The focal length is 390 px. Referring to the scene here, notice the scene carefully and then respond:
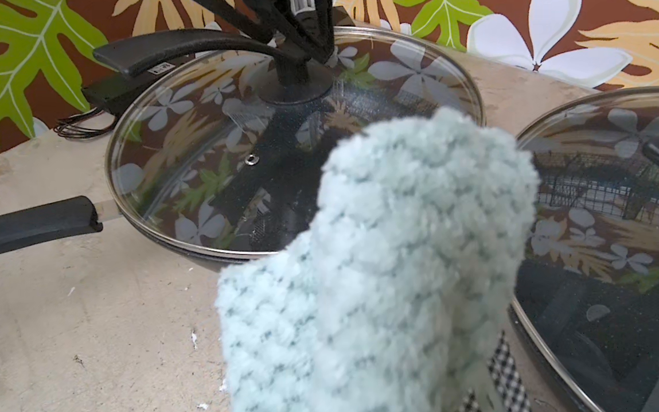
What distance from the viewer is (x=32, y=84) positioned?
0.583 m

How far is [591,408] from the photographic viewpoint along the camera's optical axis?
0.145 meters

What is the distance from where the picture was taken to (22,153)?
1.746 ft

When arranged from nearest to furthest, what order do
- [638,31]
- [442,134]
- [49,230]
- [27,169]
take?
[442,134], [49,230], [638,31], [27,169]

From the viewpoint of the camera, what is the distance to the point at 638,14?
0.449 metres

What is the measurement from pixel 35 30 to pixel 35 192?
0.222 m

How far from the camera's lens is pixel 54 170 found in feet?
1.637

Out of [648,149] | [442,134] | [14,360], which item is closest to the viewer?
[442,134]

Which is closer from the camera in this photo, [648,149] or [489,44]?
[648,149]

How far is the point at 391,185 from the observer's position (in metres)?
0.068

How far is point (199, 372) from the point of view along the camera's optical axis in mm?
286

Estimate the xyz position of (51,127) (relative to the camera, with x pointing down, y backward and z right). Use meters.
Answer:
(-0.101, -0.614, -0.397)

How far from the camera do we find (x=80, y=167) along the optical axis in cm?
49.5

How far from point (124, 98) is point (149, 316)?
0.340m

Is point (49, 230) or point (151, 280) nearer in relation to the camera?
point (49, 230)

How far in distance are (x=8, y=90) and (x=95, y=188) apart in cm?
22.3

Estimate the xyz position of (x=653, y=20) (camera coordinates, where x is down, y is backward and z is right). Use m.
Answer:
(-0.199, -0.440, 0.378)

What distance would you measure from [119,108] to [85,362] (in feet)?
1.162

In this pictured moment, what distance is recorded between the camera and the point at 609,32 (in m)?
0.478

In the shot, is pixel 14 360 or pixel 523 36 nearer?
pixel 14 360

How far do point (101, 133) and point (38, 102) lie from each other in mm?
132

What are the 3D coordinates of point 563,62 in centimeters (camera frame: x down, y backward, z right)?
(-18.4, -53.2, 32.7)

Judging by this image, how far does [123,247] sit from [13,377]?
0.414 ft
